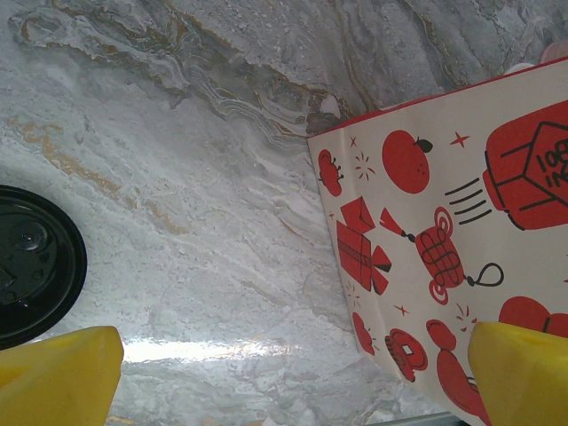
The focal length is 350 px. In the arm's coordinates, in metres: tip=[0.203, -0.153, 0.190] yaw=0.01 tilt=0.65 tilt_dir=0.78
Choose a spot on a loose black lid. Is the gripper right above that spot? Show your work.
Loose black lid: pixel (31, 266)
Spot straight below the gripper: (175, 260)
Gap right in the image ≈ -0.085 m
Gap up in the image ≈ 0.003 m
Image right, in the arm's axes = (cos(yaw), sin(yaw)) = (cos(0.01), sin(0.01)) = (1.000, 0.010)
Image up, in the arm's axes = (-sin(yaw), cos(yaw)) = (-0.010, 1.000)
Move = gap right × image right + gap up × image up = -0.085 × (1.000, 0.010) + 0.003 × (-0.010, 1.000) = (-0.085, 0.002) m
Target = tip + move = (0.203, -0.153) + (-0.085, 0.002) = (0.118, -0.151) m
Distance to move = √((-0.085)² + 0.002²) = 0.085 m
Lined up (within 0.02 m)? 0.085 ≥ 0.02, so no
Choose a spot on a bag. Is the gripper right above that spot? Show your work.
Bag: pixel (444, 222)
Spot straight below the gripper: (175, 260)
Gap right in the image ≈ 0.120 m
Gap up in the image ≈ 0.029 m
Image right, in the arm's axes = (cos(yaw), sin(yaw)) = (cos(0.01), sin(0.01)) = (1.000, 0.010)
Image up, in the arm's axes = (-sin(yaw), cos(yaw)) = (-0.010, 1.000)
Move = gap right × image right + gap up × image up = 0.120 × (1.000, 0.010) + 0.029 × (-0.010, 1.000) = (0.120, 0.030) m
Target = tip + move = (0.203, -0.153) + (0.120, 0.030) = (0.323, -0.123) m
Distance to move = √(0.120² + 0.030²) = 0.124 m
Lined up (within 0.02 m)? 0.124 ≥ 0.02, so no
